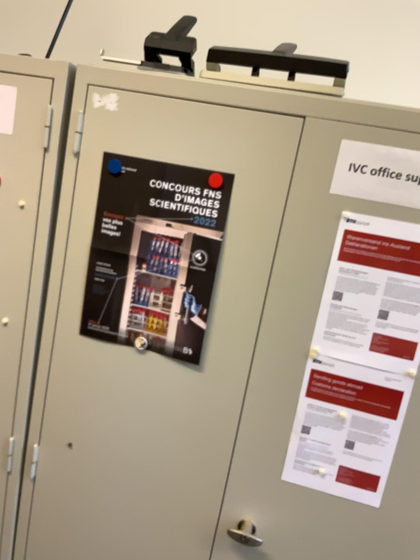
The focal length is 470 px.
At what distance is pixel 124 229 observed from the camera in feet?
3.42

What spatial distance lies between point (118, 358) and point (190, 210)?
15.1 inches

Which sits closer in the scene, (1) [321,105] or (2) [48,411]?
(1) [321,105]

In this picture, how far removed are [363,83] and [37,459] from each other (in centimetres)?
136

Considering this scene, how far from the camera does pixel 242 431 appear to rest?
1.04 m

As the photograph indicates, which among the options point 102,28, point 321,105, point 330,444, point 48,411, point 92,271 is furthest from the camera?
point 102,28

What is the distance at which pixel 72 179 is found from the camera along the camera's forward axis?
1.06 metres

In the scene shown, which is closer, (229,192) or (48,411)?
(229,192)

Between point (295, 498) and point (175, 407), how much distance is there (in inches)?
13.0

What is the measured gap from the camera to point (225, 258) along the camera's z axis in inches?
39.6

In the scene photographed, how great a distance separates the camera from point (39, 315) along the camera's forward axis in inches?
44.3

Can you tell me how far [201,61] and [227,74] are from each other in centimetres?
8

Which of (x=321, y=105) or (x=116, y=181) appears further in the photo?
(x=116, y=181)

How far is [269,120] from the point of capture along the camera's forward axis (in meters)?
0.95

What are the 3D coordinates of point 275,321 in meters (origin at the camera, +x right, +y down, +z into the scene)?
(0.14, 0.10, 1.00)

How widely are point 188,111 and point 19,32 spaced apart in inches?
38.3

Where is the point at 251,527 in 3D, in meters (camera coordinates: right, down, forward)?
(0.10, 0.57, 1.07)

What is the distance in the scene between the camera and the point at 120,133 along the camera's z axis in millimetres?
1021

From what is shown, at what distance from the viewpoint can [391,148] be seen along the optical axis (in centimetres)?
90

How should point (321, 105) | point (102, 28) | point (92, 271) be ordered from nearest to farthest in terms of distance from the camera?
1. point (321, 105)
2. point (92, 271)
3. point (102, 28)

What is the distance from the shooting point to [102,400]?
1.11 metres

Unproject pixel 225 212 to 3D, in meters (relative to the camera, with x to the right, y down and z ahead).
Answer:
(0.03, -0.13, 0.99)

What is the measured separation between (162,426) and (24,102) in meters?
0.80
